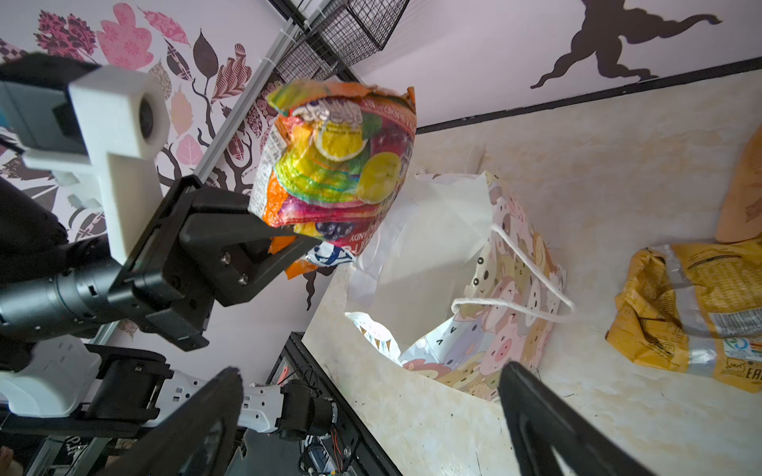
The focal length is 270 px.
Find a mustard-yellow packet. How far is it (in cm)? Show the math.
Location: (686, 324)
Endpoints: (683, 243), (683, 372)
Span in pixels = 372 − 243 = 129 px
Actual span ≈ 14.6 cm
Depth = focal length × actual span / span in pixels = 270 × 14.6 / 129 = 30.6 cm
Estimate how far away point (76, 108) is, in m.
0.11
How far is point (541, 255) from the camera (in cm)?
32.9
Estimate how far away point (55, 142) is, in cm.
11.3
